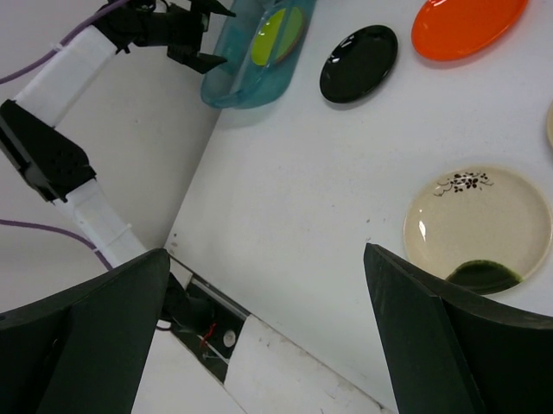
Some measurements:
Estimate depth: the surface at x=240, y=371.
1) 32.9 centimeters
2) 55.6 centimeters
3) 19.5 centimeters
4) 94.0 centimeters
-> 2
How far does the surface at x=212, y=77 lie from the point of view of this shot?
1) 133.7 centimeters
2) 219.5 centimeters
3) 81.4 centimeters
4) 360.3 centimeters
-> 3
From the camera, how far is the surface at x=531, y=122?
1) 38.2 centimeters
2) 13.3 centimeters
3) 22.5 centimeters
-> 1
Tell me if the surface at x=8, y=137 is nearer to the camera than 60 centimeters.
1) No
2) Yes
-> 2
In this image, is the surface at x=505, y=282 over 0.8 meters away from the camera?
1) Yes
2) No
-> 2
